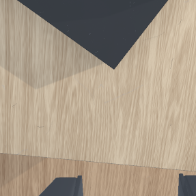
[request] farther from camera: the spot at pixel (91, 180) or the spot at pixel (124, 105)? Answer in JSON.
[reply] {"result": "spot at pixel (91, 180)"}
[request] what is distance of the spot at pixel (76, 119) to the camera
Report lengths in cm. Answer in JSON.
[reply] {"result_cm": 44.2}
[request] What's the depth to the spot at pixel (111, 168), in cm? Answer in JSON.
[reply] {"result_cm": 133.6}
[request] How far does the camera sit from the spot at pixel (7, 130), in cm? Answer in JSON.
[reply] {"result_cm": 45.4}
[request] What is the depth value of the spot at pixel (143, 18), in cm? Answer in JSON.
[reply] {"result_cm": 34.5}
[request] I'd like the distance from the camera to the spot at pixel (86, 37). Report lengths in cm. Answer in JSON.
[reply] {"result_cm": 35.7}
